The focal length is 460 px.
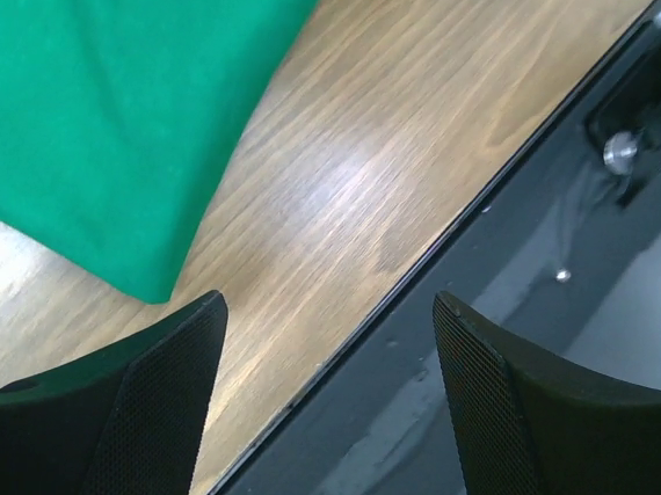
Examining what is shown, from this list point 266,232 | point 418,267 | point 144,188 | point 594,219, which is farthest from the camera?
point 594,219

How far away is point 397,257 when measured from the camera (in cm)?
26.5

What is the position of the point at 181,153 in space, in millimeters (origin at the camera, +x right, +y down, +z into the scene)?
(-65, -41, 200)

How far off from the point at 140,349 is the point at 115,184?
12.1 centimetres

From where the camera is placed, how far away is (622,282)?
1.069 feet

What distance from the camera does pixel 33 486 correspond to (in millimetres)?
64

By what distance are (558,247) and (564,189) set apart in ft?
0.13

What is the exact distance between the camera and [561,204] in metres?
0.30

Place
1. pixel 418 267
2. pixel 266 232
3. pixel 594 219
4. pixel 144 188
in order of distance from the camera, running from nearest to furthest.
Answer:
pixel 144 188
pixel 266 232
pixel 418 267
pixel 594 219

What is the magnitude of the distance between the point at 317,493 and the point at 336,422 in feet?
0.14

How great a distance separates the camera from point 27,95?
19.2 cm

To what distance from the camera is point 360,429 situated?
10.45 inches

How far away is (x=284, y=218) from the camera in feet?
0.79

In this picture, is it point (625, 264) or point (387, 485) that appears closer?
point (387, 485)

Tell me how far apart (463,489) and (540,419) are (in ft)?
0.87

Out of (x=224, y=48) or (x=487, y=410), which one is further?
(x=224, y=48)

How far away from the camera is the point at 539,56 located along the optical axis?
288 mm

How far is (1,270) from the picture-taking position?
0.20 meters

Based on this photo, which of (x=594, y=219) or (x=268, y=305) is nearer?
(x=268, y=305)

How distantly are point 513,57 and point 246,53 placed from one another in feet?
0.57

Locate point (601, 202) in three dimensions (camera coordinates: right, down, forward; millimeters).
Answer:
(193, -32, 314)

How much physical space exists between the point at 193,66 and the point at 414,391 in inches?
8.47

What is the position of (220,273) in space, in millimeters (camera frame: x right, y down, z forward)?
(-55, 13, 232)
